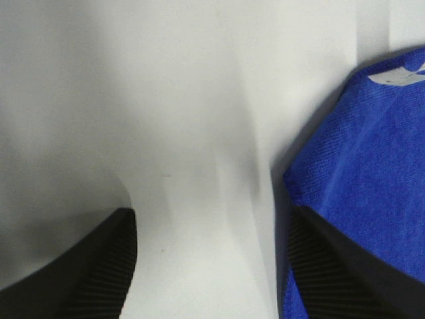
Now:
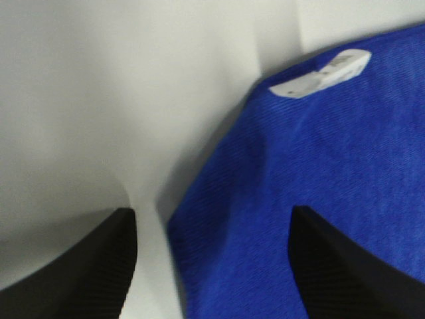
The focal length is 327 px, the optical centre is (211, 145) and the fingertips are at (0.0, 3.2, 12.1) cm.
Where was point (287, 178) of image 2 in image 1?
[366, 157]
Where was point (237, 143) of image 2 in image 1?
[345, 119]
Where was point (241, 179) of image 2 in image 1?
[343, 150]
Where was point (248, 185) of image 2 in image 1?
[346, 156]
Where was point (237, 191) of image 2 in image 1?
[340, 160]
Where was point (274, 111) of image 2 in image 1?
[373, 96]
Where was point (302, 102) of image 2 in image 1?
[392, 92]
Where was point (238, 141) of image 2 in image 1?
[345, 118]
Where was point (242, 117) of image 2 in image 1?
[346, 98]
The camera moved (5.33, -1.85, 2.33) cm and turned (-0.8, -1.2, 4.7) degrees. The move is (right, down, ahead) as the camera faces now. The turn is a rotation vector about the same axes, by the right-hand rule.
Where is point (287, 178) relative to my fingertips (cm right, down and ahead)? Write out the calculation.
In image 1: (366, 157)
Lens distortion: small
Corrected for the turn = (366, 157) rotated by (0.8, 1.2, -4.7) degrees = (375, 139)
Shift in x = 375 - 287 = 88 px
Pixels from centre = 375 - 211 = 164 px
Depth = (focal length * move right - pixels from centre * move ahead) / shift = (327 * 5.33 - 164 * 2.33) / 88 = (1742.91 - 382.12) / 88 = 1360.79 / 88 = 15.5 cm
Right of the camera = (x - centre x) * depth / focal length = (287 - 211) * 15.5 / 327 = 3.6 cm
Down from the camera = (y - centre y) * depth / focal length = (178 - 145) * 15.5 / 327 = 1.6 cm
From the fingertips = (right, down, depth) - fingertips = (3.6, 1.6, 15.5) - (0.0, 3.2, 12.1) = (3.6, -1.6, 3.4) cm
Between the fingers? no
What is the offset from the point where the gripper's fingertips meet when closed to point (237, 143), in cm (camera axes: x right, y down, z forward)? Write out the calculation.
In image 1: (345, 119)
Lens distortion: small
Corrected for the turn = (345, 119) rotated by (0.8, 1.2, -4.7) degrees = (350, 103)
Shift in x = 350 - 237 = 113 px
Pixels from centre = 350 - 211 = 139 px
Depth = (focal length * move right - pixels from centre * move ahead) / shift = (327 * 5.33 - 139 * 2.33) / 113 = (1742.91 - 323.87) / 113 = 1419.04 / 113 = 12.6 cm
Right of the camera = (x - centre x) * depth / focal length = (237 - 211) * 12.6 / 327 = 1.0 cm
Down from the camera = (y - centre y) * depth / focal length = (143 - 145) * 12.6 / 327 = -0.1 cm
From the fingertips = (right, down, depth) - fingertips = (1.0, -0.1, 12.6) - (0.0, 3.2, 12.1) = (1.0, -3.3, 0.5) cm
Between the fingers? no
